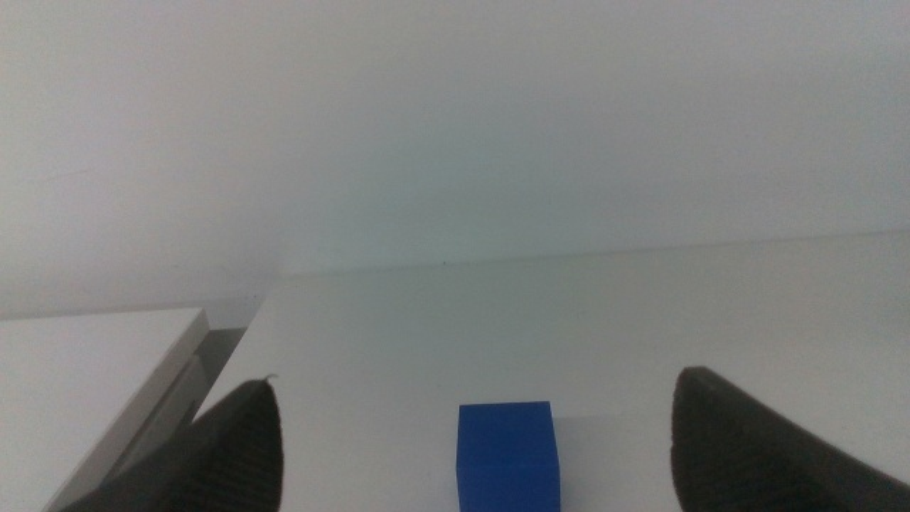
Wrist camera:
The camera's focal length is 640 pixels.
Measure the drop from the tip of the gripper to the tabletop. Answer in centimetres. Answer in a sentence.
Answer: The tool tip's height over the tabletop is 19.4 cm.
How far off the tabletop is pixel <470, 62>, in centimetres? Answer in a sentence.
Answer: Relative to the tabletop, the height of pixel <470, 62> is 19.4 cm.
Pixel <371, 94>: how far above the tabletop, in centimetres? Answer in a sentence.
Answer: Relative to the tabletop, the height of pixel <371, 94> is 17.4 cm.
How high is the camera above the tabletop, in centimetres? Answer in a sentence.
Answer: The lens's height over the tabletop is 26.9 cm.
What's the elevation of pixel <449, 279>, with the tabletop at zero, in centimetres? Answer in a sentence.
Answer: Relative to the tabletop, the height of pixel <449, 279> is 0.0 cm.
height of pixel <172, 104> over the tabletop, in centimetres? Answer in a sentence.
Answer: Relative to the tabletop, the height of pixel <172, 104> is 17.9 cm.
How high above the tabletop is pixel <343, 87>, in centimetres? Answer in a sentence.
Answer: Relative to the tabletop, the height of pixel <343, 87> is 18.2 cm.
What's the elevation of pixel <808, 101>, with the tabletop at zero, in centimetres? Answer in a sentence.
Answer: Pixel <808, 101> is 13.4 cm above the tabletop.
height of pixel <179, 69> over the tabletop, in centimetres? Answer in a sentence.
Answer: Pixel <179, 69> is 20.9 cm above the tabletop.
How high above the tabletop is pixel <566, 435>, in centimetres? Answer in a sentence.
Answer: Measured up from the tabletop, pixel <566, 435> is at 0.0 cm.
